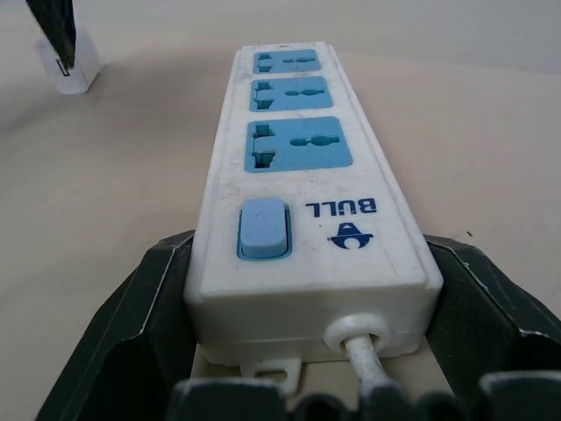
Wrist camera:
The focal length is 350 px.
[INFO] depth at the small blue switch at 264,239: 3.1 inches
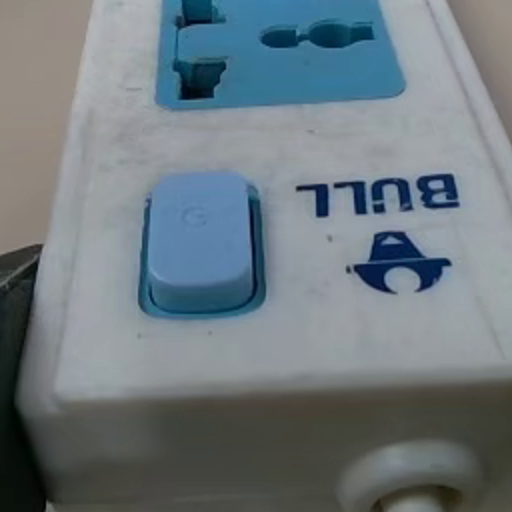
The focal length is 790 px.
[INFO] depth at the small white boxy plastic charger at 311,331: 3.0 inches
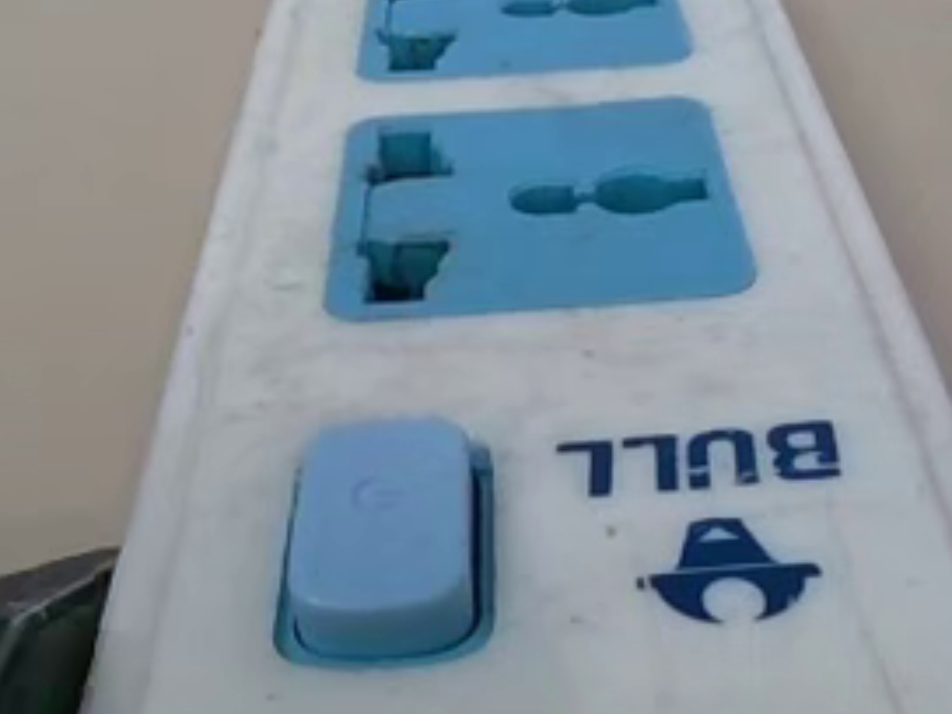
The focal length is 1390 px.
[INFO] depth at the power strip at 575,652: 3.0 inches
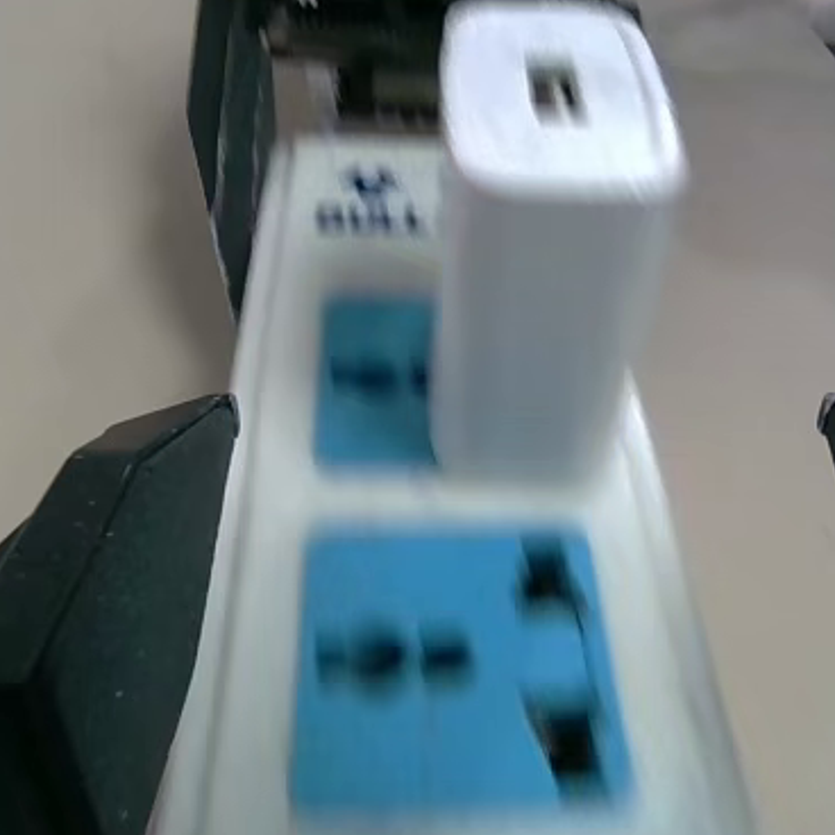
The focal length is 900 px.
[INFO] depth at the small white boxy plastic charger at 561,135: 3.4 inches
